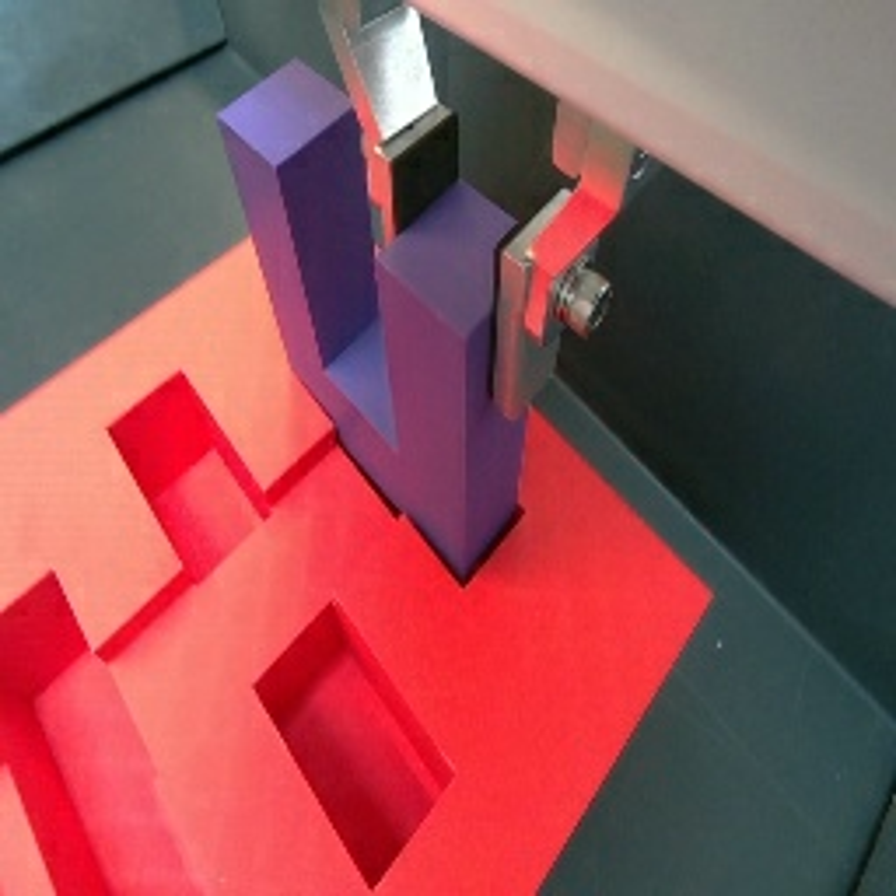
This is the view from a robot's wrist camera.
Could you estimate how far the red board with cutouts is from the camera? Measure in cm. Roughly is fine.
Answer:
~19 centimeters
